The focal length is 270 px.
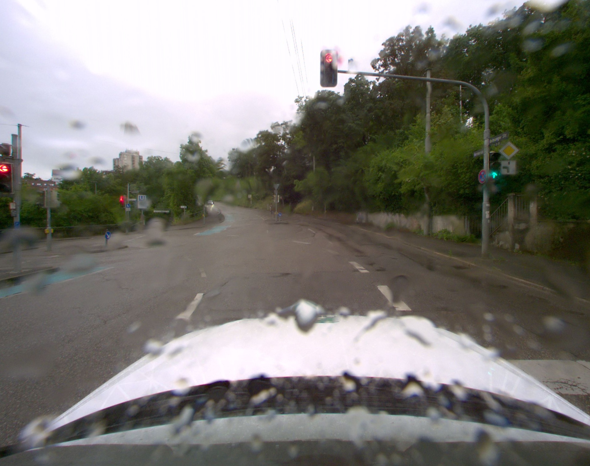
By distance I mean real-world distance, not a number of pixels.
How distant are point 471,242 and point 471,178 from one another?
9.07 ft

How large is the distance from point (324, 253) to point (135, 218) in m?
29.5

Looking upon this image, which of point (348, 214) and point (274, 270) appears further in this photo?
point (348, 214)

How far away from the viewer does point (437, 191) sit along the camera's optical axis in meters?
13.2

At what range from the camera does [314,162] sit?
41448 millimetres

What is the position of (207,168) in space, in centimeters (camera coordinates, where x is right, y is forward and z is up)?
(-1258, 3912, 927)

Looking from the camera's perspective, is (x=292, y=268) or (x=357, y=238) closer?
(x=292, y=268)

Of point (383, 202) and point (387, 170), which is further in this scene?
point (383, 202)

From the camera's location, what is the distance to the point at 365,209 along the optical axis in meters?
26.9

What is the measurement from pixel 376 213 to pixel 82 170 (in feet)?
255

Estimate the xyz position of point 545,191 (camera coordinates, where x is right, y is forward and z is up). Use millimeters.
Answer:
(7639, 7527, 1237)

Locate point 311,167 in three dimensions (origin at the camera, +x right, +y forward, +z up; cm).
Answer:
(340, 5091, 1271)

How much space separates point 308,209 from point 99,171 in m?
62.5

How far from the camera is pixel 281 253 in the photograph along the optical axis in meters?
10.2

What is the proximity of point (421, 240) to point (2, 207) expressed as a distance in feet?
105

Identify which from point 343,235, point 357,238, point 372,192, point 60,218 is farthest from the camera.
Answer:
point 60,218

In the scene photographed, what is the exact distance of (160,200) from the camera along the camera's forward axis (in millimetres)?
69087

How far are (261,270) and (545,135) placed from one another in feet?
29.6

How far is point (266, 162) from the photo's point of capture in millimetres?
53044

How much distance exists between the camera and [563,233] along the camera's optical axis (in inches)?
279

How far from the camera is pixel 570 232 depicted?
685 centimetres

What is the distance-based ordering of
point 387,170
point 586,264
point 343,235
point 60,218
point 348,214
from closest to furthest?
1. point 586,264
2. point 343,235
3. point 387,170
4. point 60,218
5. point 348,214

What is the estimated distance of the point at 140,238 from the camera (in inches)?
792
